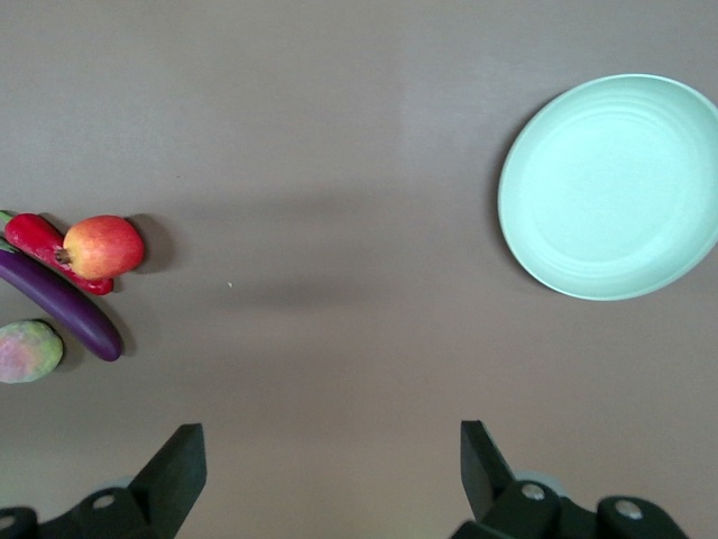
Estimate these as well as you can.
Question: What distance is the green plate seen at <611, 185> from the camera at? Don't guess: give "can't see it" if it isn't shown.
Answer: Around 451 mm.

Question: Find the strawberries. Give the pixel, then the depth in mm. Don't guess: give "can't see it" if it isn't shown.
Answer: can't see it

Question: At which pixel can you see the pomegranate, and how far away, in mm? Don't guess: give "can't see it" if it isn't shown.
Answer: <102, 247>, 465 mm

